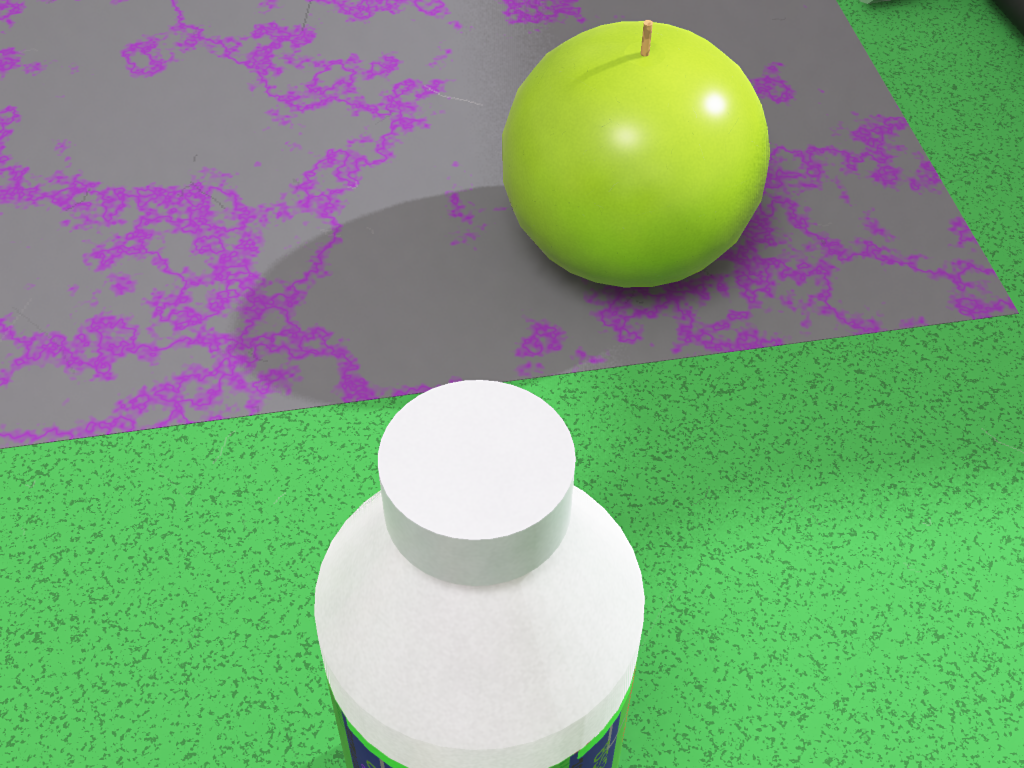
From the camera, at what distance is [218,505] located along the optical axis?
0.35m

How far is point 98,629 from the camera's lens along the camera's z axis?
32.5cm

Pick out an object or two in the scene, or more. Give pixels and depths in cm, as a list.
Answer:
- bottle (479,596): 19.9 cm

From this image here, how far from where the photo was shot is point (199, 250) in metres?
0.41

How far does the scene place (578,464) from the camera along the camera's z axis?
1.178ft

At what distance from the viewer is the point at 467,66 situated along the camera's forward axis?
474 millimetres

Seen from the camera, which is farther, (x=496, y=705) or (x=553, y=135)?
(x=553, y=135)

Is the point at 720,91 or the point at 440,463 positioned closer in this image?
the point at 440,463

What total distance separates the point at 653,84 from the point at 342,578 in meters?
0.19

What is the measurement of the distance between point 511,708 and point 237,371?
7.84 inches

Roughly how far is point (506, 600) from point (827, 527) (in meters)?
0.17

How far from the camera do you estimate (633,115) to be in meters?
0.35

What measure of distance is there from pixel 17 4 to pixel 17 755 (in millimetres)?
313

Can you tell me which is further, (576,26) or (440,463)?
(576,26)

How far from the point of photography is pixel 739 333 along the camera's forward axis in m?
0.39

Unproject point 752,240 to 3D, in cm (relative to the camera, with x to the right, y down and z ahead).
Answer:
(7.8, -4.7, 41.6)

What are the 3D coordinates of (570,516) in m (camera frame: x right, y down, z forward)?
(0.009, 0.021, 0.202)

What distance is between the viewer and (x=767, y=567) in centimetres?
33.8
